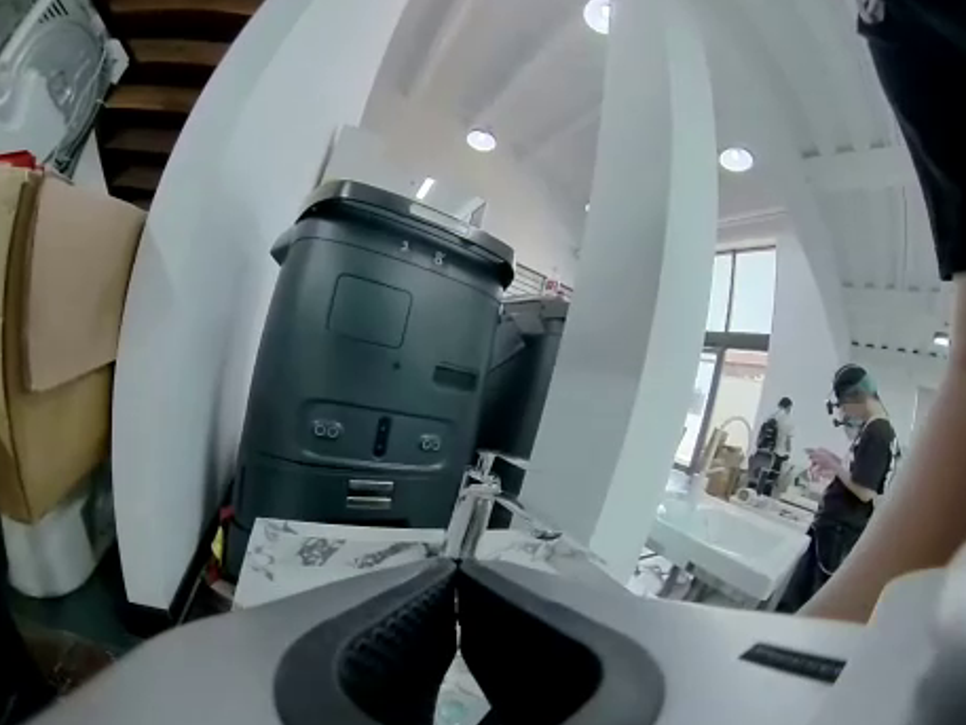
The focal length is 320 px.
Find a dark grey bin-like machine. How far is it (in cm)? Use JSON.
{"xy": [375, 368], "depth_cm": 63.6}
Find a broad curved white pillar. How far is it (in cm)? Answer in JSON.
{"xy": [635, 305], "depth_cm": 54.3}
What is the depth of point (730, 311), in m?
4.510
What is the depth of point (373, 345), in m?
0.627
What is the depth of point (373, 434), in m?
0.655
